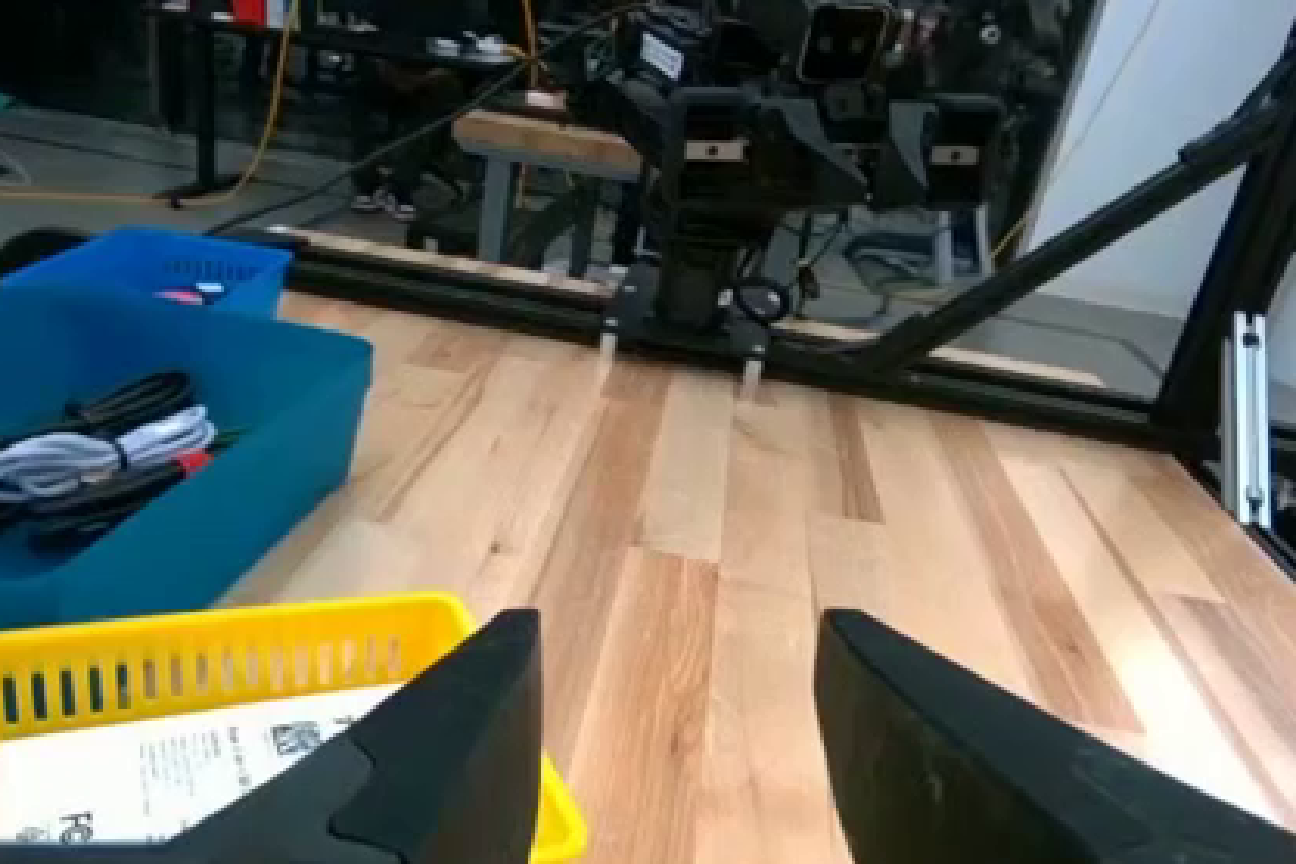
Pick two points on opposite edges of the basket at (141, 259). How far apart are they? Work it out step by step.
Real size: about 12.7 cm
Edge pixels: (51, 255), (279, 280)
Size in pixels = sqrt((279 - 51)^2 + (280 - 255)^2) = 229 px
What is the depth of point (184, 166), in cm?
454.0
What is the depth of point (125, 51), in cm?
457.1
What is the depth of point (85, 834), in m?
0.242
